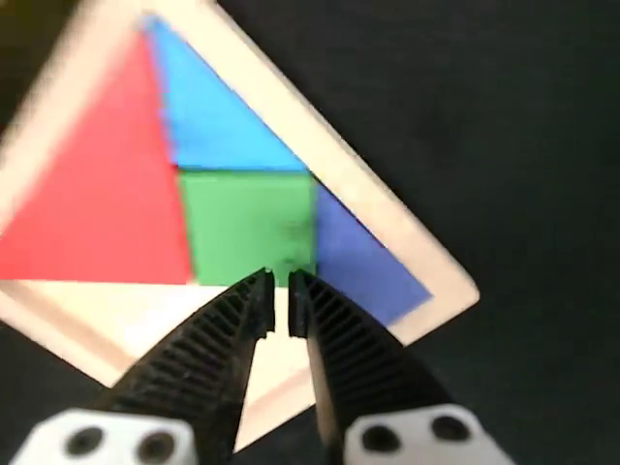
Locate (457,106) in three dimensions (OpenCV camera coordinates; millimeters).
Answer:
(41, -32, 119)

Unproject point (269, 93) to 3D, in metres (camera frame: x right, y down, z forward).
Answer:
(-0.009, -0.034, 0.113)

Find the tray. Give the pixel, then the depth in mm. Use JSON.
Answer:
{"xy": [387, 207], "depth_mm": 127}

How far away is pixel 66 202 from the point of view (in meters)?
0.128

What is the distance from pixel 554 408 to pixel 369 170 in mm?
127

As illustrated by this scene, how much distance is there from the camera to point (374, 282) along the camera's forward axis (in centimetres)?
14.2

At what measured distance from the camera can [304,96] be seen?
0.389 ft

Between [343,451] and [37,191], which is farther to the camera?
[37,191]

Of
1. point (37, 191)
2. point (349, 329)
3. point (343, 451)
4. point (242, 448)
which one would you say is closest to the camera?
point (343, 451)

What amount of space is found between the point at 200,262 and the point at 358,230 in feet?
0.166

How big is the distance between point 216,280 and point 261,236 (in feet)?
0.074

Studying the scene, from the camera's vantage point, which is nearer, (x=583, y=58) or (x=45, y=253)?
(x=583, y=58)

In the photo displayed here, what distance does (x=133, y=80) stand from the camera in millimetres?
112

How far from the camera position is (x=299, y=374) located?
0.166 m

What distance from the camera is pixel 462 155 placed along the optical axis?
125mm

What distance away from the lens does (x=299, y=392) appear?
16.4cm

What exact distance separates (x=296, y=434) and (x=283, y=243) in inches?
3.79

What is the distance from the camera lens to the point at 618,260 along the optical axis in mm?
140
